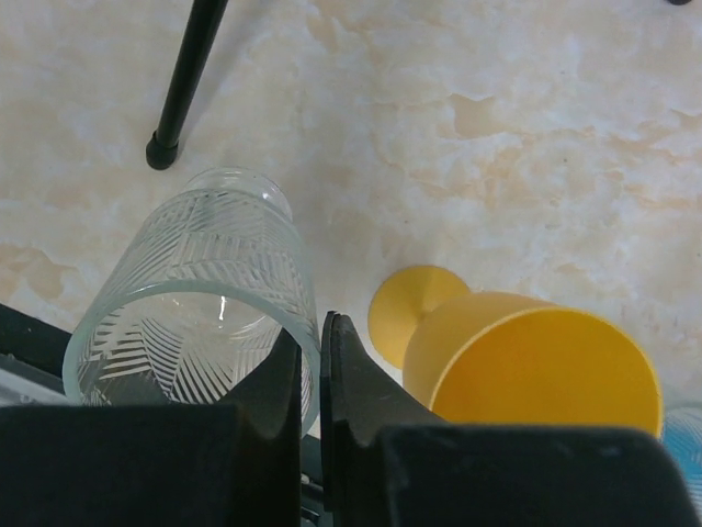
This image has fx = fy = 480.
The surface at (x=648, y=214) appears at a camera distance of 337 mm.
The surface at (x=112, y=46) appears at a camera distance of 290 mm.
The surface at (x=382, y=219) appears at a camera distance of 319 mm.
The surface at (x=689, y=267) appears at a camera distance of 344 mm.
